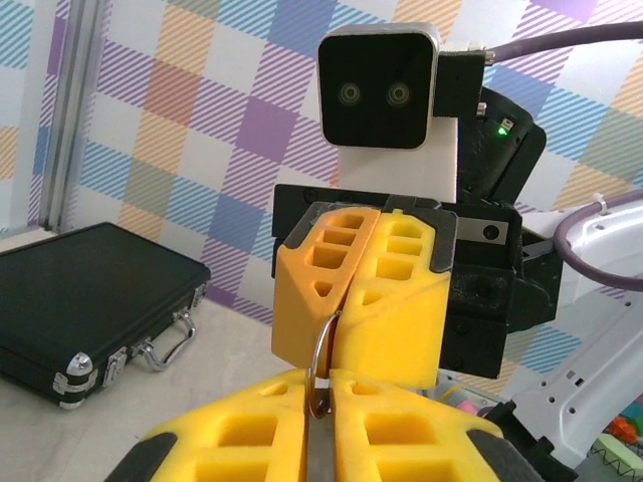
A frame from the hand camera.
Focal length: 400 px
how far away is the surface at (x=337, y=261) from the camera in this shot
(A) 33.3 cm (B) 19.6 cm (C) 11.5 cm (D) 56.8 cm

C

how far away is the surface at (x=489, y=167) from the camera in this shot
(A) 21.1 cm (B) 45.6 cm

A

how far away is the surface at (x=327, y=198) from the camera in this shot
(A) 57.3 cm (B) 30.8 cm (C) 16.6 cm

C

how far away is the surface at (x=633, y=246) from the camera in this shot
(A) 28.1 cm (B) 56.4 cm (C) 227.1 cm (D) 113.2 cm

A

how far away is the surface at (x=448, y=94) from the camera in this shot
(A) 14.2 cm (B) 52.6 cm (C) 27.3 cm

A

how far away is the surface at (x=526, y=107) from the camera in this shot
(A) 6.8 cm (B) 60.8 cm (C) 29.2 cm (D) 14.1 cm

B

